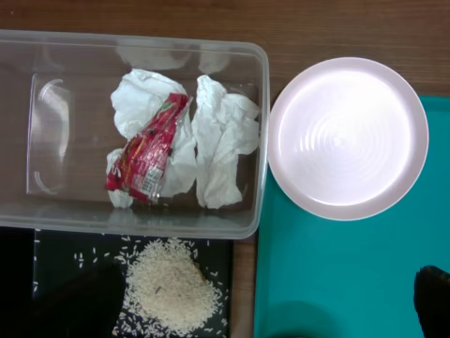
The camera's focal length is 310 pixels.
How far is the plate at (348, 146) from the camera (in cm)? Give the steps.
True span ≈ 18.9 cm
Edge pixels: (346, 220), (351, 57)
Span in the image = √((351 − 346)² + (220 − 57)²) = 163 px
Depth = focal length × true span ÷ span in the image = 310 × 18.9 ÷ 163 = 35.9 cm
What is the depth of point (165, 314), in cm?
37.9
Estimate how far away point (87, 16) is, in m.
0.389
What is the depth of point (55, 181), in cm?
38.8
